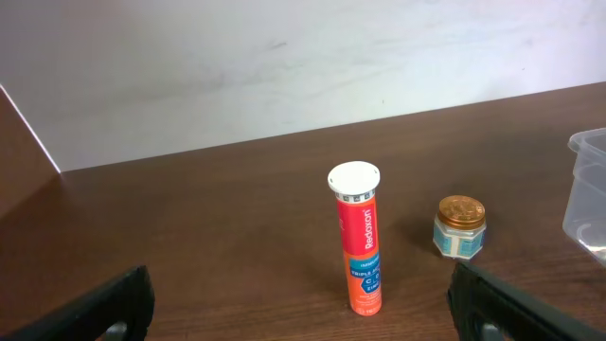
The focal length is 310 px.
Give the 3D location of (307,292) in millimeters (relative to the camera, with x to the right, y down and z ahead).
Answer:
(3, 116, 294)

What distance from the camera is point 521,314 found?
65mm

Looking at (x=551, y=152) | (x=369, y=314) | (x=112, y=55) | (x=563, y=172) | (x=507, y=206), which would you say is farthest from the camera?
(x=112, y=55)

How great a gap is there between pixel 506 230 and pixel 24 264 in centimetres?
59.7

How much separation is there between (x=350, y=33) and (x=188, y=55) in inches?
11.73

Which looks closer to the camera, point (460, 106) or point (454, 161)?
point (454, 161)

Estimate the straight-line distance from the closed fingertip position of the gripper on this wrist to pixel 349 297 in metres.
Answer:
0.207

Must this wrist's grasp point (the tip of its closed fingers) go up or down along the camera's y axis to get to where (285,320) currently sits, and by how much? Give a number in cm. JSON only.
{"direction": "down", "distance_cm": 9.9}

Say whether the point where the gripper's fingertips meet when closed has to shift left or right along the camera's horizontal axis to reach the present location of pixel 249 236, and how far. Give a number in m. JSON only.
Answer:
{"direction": "left", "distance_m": 0.066}

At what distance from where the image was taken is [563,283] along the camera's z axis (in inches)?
10.07

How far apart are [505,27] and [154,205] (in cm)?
67.4

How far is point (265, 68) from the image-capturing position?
1.892 feet

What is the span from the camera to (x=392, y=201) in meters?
0.390

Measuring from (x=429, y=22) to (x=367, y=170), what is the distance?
46.1 centimetres

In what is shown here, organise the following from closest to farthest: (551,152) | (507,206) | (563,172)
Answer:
1. (507,206)
2. (563,172)
3. (551,152)

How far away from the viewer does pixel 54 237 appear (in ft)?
1.502

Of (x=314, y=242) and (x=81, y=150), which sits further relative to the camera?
(x=81, y=150)

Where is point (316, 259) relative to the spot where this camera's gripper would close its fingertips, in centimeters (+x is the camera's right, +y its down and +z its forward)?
(1.5, 6.0, 23.4)

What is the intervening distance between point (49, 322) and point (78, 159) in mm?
757

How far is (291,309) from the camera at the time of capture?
0.920 feet

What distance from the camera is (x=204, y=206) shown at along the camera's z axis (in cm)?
45.6

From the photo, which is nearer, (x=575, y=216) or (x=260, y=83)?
(x=575, y=216)

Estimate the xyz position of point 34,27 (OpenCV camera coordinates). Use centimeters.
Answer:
(-47.8, -25.4, 54.0)

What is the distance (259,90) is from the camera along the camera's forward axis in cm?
59.7

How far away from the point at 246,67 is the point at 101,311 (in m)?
0.556

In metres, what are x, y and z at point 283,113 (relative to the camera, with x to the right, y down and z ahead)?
(-0.041, -0.117, 0.620)

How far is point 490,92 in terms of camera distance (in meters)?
0.601
